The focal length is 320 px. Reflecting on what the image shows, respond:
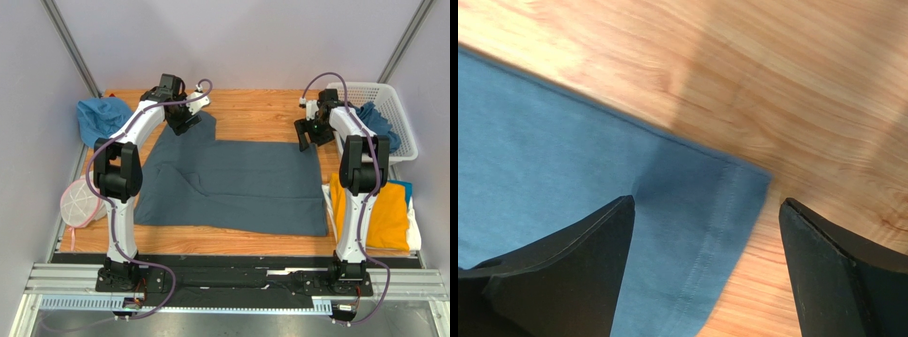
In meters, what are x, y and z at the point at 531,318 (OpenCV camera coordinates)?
(-0.032, 0.032, 0.068)

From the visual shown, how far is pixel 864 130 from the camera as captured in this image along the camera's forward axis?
12.8 centimetres

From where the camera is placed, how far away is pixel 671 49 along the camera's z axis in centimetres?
12.4

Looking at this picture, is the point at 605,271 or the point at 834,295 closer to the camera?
the point at 834,295

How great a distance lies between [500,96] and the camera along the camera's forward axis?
0.473ft

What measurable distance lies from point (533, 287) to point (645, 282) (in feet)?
0.424

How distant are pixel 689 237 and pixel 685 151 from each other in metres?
0.050

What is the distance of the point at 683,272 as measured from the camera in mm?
182

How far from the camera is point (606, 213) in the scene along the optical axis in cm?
12.2

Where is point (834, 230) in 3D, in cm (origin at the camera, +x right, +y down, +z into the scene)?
(4.8, 2.0, 9.7)

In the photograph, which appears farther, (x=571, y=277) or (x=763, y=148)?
(x=763, y=148)

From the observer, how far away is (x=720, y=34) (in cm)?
11.9

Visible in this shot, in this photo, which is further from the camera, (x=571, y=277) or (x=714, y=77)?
(x=714, y=77)

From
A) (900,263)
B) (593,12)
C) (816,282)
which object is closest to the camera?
(900,263)

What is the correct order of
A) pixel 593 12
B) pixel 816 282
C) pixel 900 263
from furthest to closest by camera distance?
pixel 593 12, pixel 816 282, pixel 900 263

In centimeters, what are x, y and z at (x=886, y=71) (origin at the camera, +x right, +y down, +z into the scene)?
(7.9, -3.8, 11.6)

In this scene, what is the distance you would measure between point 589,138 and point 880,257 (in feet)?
0.404

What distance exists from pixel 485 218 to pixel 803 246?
168mm

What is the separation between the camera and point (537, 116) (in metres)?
0.147

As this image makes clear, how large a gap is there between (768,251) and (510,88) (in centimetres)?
14.6

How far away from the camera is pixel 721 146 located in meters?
0.141

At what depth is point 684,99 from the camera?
0.133m

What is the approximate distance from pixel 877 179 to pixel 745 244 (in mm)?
72
